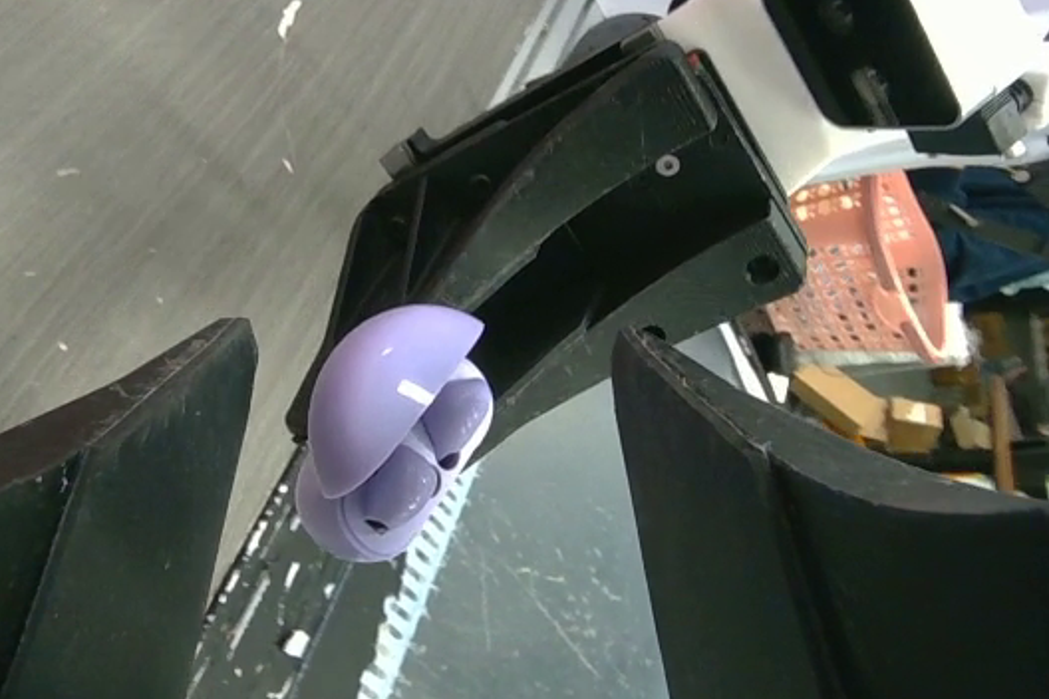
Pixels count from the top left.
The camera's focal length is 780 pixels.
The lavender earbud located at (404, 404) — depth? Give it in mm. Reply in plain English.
I'd say 138 millimeters.

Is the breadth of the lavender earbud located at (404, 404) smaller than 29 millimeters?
No.

